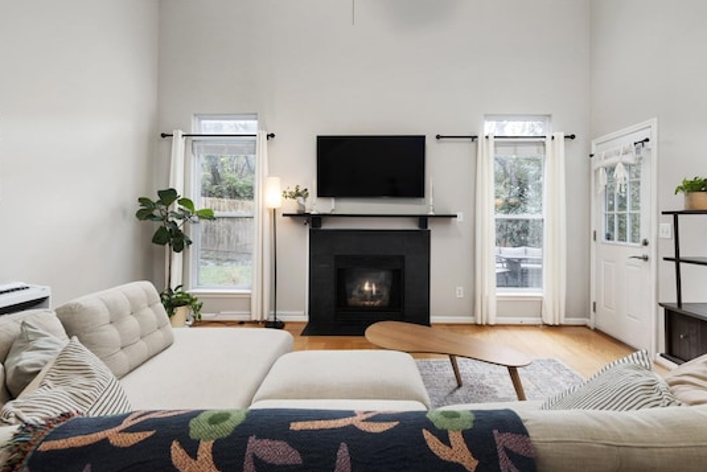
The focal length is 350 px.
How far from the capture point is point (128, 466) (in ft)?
2.07

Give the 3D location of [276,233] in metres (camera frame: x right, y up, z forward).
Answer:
(-0.87, 0.04, 4.13)

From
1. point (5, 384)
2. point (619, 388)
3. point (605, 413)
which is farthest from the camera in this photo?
point (5, 384)

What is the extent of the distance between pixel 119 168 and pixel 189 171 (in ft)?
2.24

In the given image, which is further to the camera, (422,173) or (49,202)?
(422,173)

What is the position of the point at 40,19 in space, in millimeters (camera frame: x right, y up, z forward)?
(-2373, 1655, 2774)

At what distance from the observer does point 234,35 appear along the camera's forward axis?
4.08 meters

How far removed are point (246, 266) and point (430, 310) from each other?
2.20 metres

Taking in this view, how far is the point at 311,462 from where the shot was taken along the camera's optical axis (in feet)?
2.02

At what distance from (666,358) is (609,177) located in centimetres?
186

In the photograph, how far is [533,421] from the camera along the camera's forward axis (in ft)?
2.18

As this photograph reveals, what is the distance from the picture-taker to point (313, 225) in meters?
4.07

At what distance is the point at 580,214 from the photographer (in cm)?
388

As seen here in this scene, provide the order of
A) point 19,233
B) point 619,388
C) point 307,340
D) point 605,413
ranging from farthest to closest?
point 307,340 > point 19,233 > point 619,388 > point 605,413

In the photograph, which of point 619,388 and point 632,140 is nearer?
point 619,388

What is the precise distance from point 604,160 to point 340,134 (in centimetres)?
284

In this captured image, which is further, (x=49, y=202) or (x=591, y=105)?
(x=591, y=105)

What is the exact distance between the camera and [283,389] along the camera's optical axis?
1.63 m

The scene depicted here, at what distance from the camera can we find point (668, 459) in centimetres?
61

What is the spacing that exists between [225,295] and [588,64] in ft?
16.2

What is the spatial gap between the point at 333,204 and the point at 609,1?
3.58 meters

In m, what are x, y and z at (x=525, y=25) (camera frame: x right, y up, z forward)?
(1.95, 2.38, 3.82)

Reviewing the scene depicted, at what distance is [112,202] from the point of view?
12.0 ft
